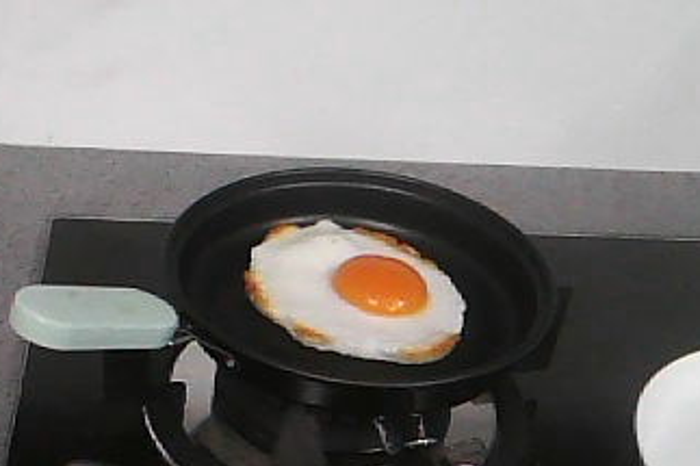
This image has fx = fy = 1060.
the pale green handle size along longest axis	0.062 metres
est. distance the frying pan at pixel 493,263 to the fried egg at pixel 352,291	0.069 metres
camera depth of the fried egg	0.450 metres
